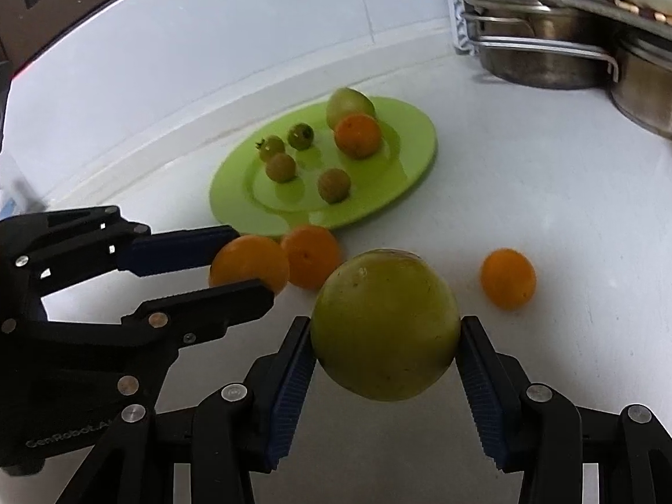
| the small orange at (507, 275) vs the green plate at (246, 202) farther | the green plate |
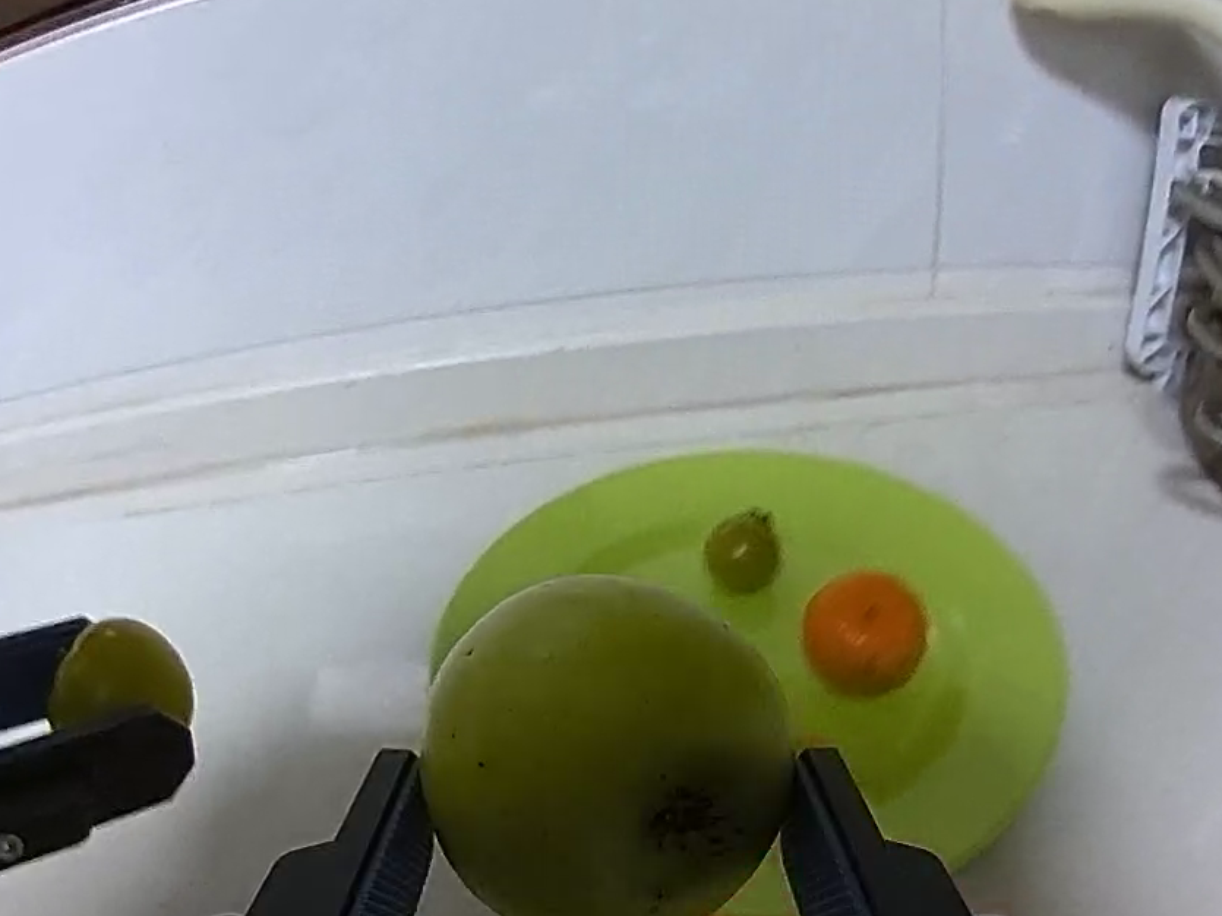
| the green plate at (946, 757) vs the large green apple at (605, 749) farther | the green plate |
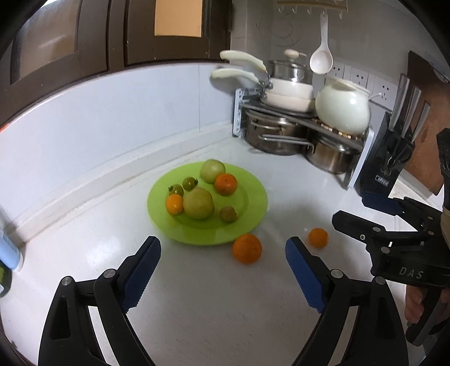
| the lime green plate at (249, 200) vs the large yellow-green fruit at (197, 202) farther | the lime green plate |
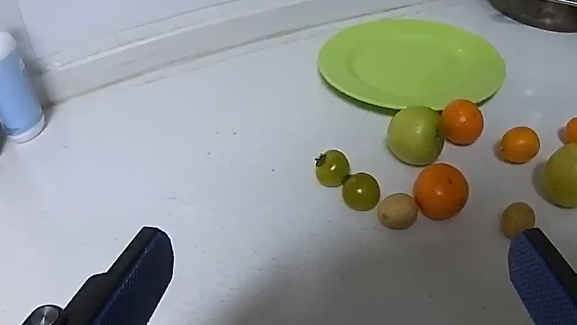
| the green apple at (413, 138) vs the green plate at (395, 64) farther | the green plate |
